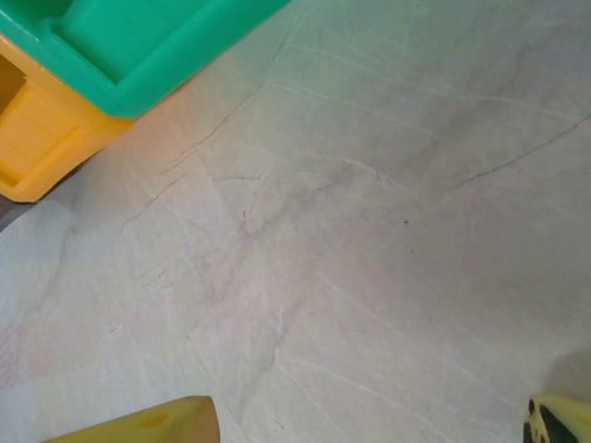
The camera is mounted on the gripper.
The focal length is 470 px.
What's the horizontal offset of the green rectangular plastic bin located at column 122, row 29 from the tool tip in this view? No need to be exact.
Roughly 60 millimeters left for the green rectangular plastic bin located at column 122, row 29.
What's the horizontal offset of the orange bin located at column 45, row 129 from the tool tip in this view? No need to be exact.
Roughly 114 millimeters left for the orange bin located at column 45, row 129.
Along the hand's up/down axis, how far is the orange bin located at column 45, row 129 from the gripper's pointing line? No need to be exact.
37 millimeters up relative to the gripper axis.
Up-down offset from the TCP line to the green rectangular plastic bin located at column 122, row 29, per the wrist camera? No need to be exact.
Moving 70 millimeters up aligns it.
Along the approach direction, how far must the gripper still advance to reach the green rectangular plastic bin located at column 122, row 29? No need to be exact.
Close to 54 millimeters.
